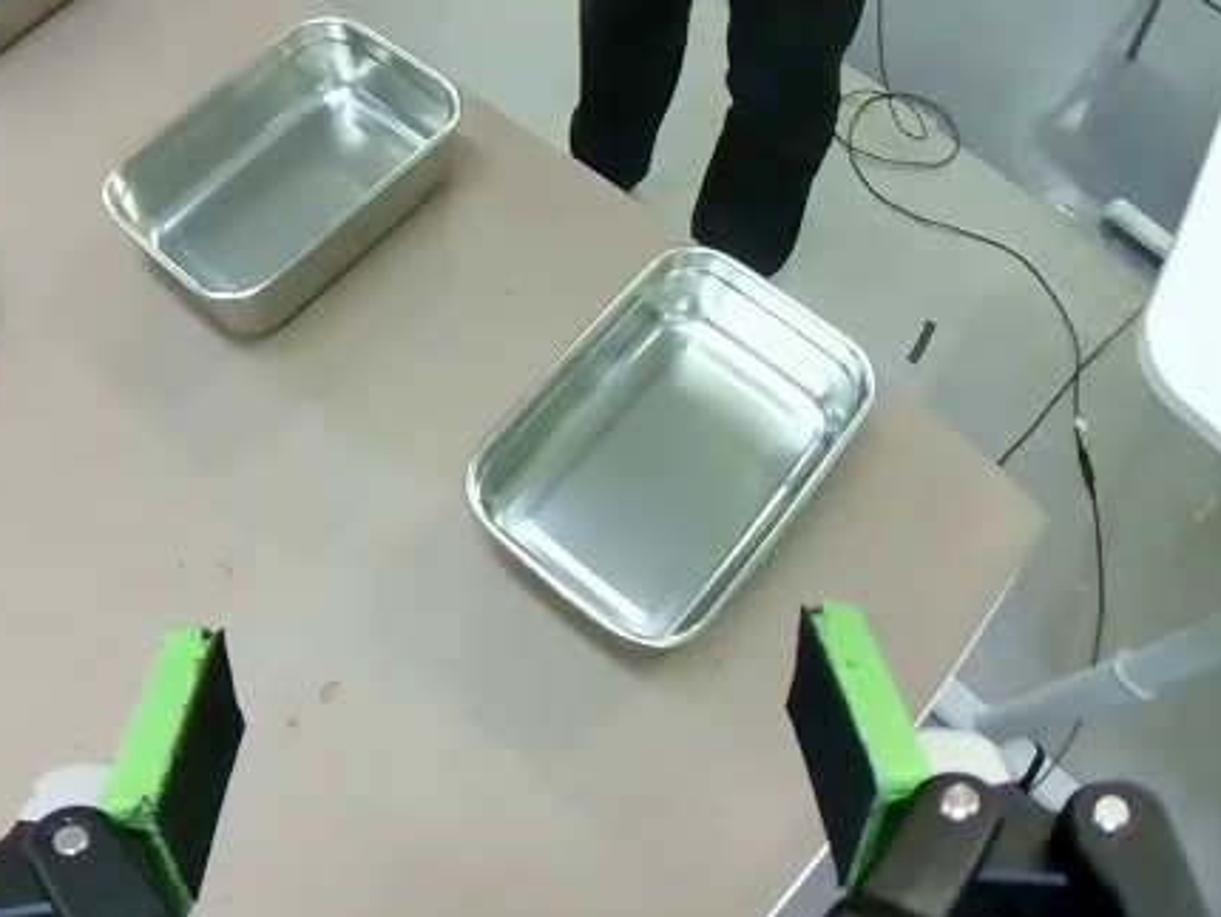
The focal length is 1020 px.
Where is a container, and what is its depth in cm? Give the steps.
Location: (651, 469)
Edge pixels: (557, 589), (779, 294)
Span in the image = √((779 − 557)² + (589 − 294)²) = 369 px
True span ≈ 18.2 cm
Distance from the camera = focal length × true span ÷ span in the image = 1020 × 18.2 ÷ 369 = 50.3 cm
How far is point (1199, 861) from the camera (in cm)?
110.3
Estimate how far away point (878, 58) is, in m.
1.846
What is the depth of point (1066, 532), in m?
1.373
